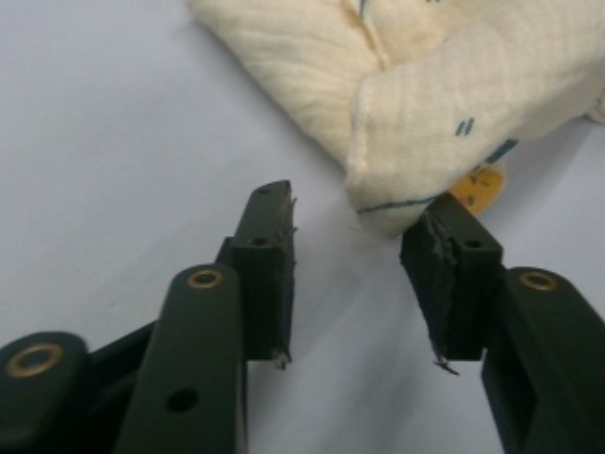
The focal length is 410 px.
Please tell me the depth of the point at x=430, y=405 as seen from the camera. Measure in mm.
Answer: 110
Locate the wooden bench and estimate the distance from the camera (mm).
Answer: Not in view
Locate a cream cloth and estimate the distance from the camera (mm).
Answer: x=449, y=86, 82 mm
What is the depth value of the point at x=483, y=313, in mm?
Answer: 76
